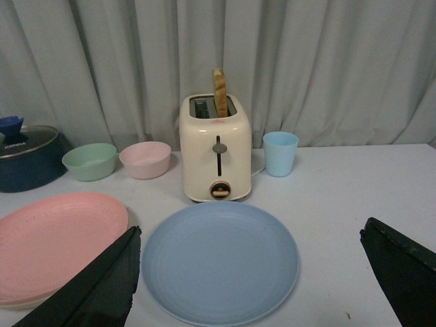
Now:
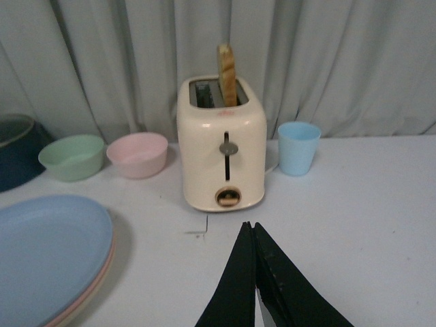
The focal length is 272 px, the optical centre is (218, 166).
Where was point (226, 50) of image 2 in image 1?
[219, 73]
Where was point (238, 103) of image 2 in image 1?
[229, 114]
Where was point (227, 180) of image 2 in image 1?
[219, 175]
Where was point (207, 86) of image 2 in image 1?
[204, 102]
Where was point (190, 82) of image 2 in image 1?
[190, 99]
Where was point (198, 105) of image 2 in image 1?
[196, 117]
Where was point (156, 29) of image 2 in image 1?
[163, 56]
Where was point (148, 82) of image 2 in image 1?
[155, 98]
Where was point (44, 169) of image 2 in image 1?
[66, 170]
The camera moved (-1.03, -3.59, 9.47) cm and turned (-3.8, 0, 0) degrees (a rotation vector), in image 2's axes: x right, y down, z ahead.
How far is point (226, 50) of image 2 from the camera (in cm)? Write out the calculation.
Match in image 1: (219, 73)
Lens distortion: small
With the camera's turn undone = (219, 73) rotated by (3.8, 0, 0) degrees = (219, 52)
Disparity in x = 219 − 226 = -7 px, too small to triangulate
Depth by eye ≈ 38.4 cm
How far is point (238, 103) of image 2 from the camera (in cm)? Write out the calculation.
Match in image 1: (229, 114)
Lens distortion: small
With the camera's turn undone = (229, 114) rotated by (3.8, 0, 0) degrees = (229, 95)
Disparity in x = 229 − 238 = -9 px, too small to triangulate
Depth by eye ≈ 42.1 cm
